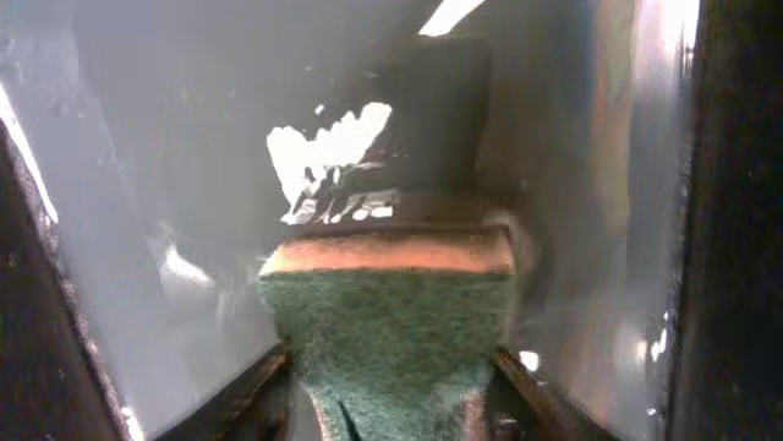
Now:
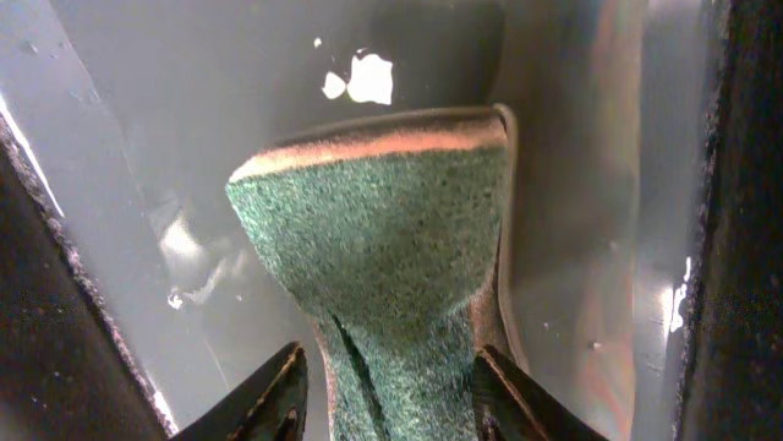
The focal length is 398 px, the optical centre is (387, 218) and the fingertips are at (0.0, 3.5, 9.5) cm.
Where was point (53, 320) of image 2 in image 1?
[39, 349]
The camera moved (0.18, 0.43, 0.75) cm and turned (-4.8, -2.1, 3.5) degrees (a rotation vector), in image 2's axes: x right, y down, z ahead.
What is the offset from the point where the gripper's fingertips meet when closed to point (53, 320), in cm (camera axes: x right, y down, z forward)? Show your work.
In image 1: (39, 349)
Lens distortion: small
Corrected for the turn = (39, 349) rotated by (4.8, 2.1, -3.5) degrees = (79, 329)
Shift in x = 79 - 53 = 26 px
Pixels from centre = 79 - 387 = -308 px
Depth = (focal length × move right - pixels from centre × move ahead) / shift = (398 × 0.18 - (-308) × 0.75) / 26 = (71.64 - (-231)) / 26 = 302.64 / 26 = 11.6 cm
Right of the camera ≈ -9.9 cm
Down from the camera ≈ 3.0 cm
From the fingertips = (right, down, depth) - fingertips = (-9.9, 3.0, 11.6) - (0.0, 3.5, 9.5) = (-9.9, -0.5, 2.1) cm
Is that point where the fingertips would close? no
